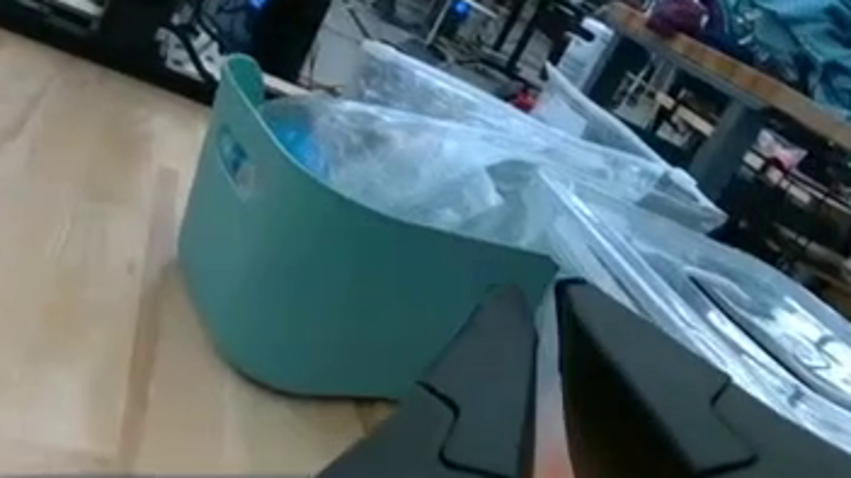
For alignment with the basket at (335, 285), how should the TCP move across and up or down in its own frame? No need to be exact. left by 7 cm, down by 12 cm
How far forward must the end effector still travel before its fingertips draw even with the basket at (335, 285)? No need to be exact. about 24 cm
